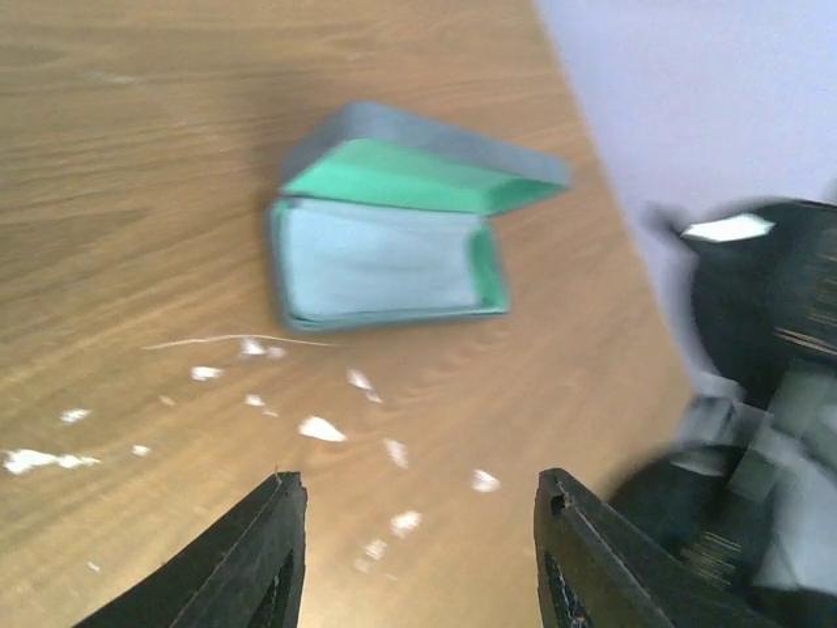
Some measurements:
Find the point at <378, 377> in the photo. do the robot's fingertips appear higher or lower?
Lower.
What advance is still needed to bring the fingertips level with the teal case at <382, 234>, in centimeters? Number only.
21.8
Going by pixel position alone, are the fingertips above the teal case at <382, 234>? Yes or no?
No.
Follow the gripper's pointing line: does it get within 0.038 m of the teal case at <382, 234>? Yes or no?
Yes.
